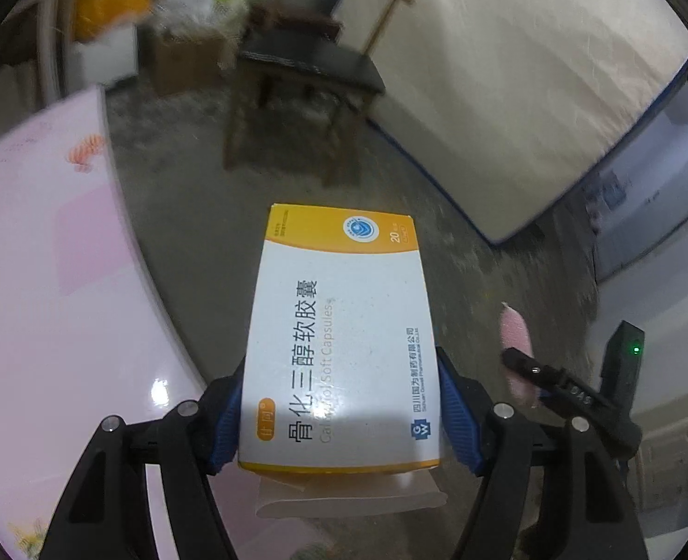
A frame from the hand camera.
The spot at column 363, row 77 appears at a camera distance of 616 mm.
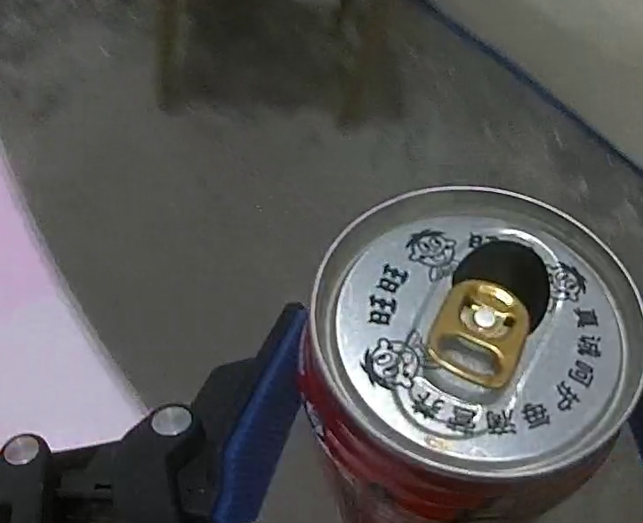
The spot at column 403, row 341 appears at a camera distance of 91 mm.
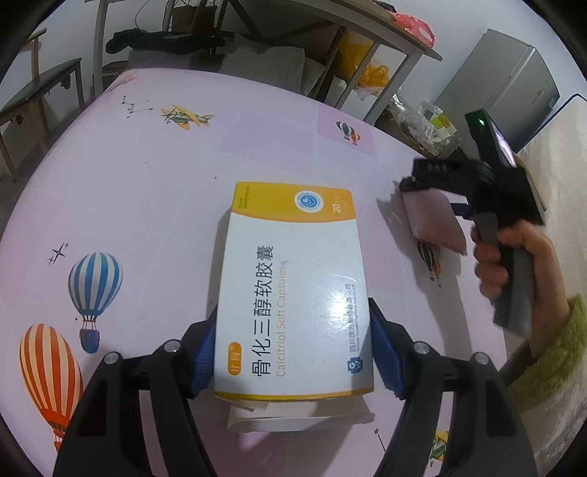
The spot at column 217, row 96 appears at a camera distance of 246 mm.
